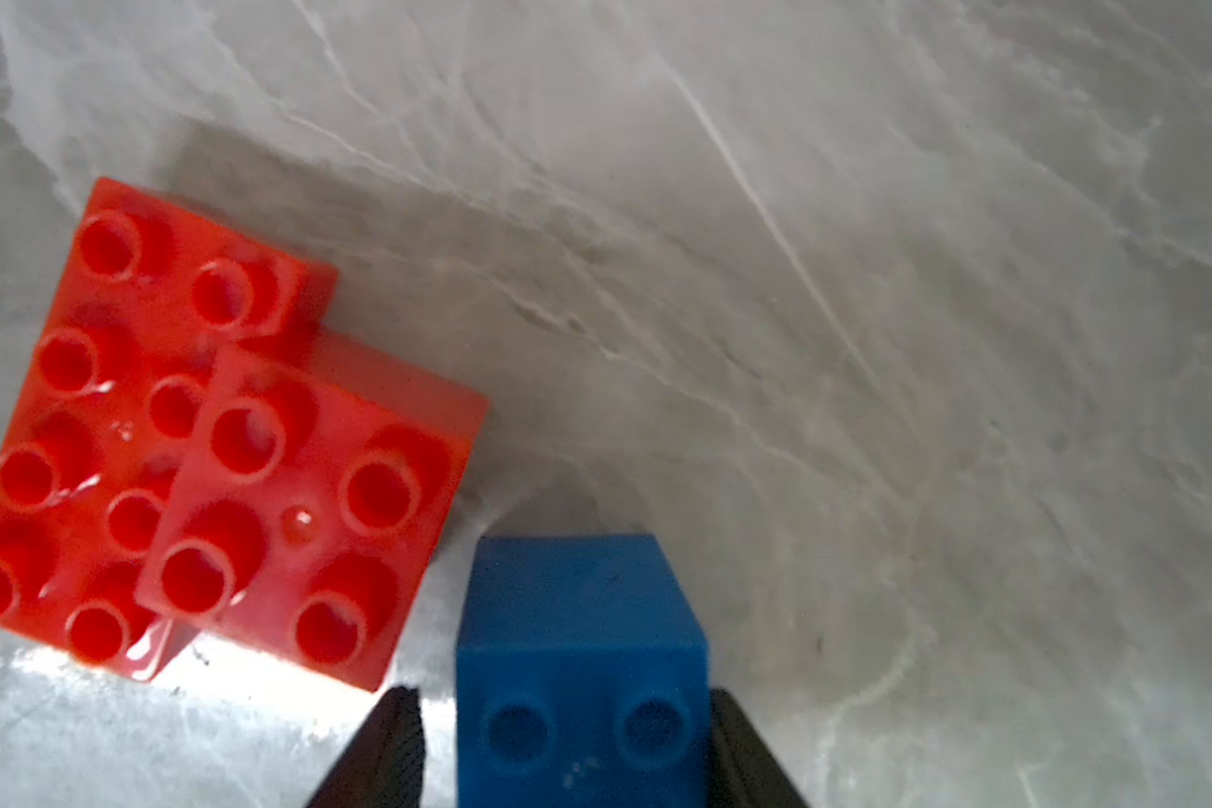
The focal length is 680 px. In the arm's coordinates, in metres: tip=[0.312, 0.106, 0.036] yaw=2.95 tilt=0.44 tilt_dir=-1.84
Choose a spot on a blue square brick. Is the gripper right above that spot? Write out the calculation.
Blue square brick: at (579, 742)
Where the gripper would land: (558, 728)
Gap right in the picture: about 0.002 m
Gap up in the picture: about 0.006 m, ignoring height (the point only appears below the landing spot because of the viewpoint)
Picture right, in the arm's axes = (cos(yaw), sin(yaw)) = (cos(2.95), sin(2.95)) = (-0.982, 0.190)
Picture up, in the arm's axes = (-sin(yaw), cos(yaw)) = (-0.190, -0.982)
Move = gap right * picture right + gap up * picture up = 0.002 * (-0.982, 0.190) + 0.006 * (-0.190, -0.982) = (-0.003, -0.006) m
Goal = tip + move = (0.312, 0.106) + (-0.003, -0.006) = (0.309, 0.100) m
Length of the move = sqrt((-0.003)^2 + (-0.006)^2) = 0.007 m
Lined up (within 0.02 m)? 0.007 < 0.02, so yes
